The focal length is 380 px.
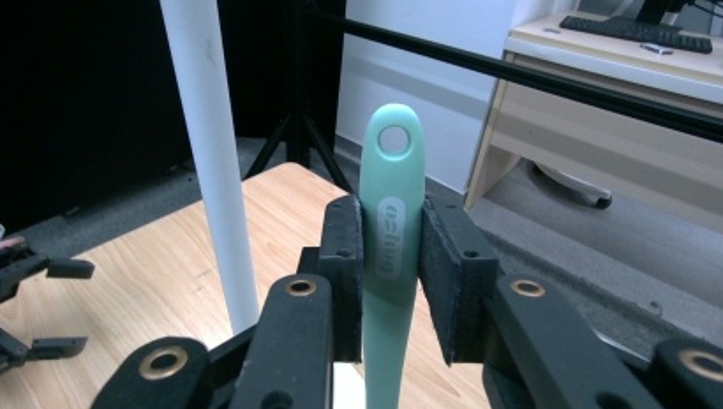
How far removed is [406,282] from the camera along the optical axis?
113mm

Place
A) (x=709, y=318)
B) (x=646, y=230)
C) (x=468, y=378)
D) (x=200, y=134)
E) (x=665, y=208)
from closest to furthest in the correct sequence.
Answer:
(x=200, y=134), (x=468, y=378), (x=665, y=208), (x=709, y=318), (x=646, y=230)

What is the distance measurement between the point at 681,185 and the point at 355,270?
4.642 feet

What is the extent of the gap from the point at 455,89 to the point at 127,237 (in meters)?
1.21

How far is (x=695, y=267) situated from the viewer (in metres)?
1.47

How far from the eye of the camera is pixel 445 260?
0.08 meters

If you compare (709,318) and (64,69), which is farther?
(709,318)

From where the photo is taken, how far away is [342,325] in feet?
0.26

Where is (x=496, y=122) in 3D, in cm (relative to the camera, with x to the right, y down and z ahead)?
(49.8, -30.3, 141.6)

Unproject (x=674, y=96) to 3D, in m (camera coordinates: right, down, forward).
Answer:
(0.845, -0.293, 1.035)

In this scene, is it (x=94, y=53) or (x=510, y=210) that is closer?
(x=94, y=53)

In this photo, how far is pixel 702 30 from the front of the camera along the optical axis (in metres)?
1.43

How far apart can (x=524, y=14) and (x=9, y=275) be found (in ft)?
4.70

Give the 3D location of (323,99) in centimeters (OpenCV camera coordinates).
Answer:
(-15.2, -42.2, 153.6)

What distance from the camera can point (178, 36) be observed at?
138 millimetres

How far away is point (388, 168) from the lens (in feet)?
0.31

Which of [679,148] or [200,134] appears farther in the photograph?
[679,148]

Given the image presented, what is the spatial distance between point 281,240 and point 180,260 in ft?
0.46

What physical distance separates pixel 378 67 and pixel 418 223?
63.66 inches

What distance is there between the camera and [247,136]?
1.75 m

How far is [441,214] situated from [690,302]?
5.532 feet

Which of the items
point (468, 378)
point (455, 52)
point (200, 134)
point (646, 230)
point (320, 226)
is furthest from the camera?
point (646, 230)

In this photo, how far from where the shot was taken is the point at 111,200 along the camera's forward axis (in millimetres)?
1493
